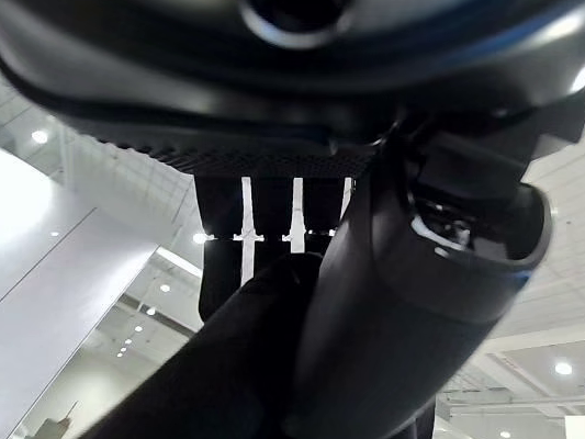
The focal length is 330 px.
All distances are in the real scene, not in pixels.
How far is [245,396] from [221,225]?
8.1cm

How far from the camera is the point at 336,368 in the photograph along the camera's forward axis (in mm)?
60

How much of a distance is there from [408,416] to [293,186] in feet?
0.282

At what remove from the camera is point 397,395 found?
0.058 metres

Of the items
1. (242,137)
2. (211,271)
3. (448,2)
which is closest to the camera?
(448,2)

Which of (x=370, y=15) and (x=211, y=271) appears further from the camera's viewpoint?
(x=211, y=271)

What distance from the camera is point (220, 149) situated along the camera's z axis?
0.075 meters

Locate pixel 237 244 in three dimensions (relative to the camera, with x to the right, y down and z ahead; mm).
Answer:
(-21, 10, 131)

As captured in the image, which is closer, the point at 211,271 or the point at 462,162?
the point at 462,162

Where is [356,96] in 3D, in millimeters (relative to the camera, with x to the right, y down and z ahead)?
(10, -20, 54)

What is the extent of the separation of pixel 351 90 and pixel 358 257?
0.027 meters

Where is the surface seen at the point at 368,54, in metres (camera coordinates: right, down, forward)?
(0.011, -0.024, 0.050)

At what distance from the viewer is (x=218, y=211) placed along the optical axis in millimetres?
125

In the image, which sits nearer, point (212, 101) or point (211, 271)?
point (212, 101)

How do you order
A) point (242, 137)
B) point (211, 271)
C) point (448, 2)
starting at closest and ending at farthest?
point (448, 2) → point (242, 137) → point (211, 271)

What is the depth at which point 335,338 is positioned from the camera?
0.194 ft

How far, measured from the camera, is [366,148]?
0.068 m

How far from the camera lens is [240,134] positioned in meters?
0.064

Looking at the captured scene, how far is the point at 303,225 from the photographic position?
0.435 feet

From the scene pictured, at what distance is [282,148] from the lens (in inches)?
2.74

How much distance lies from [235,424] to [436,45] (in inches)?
2.51

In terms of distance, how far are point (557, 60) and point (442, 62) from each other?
0.055 ft
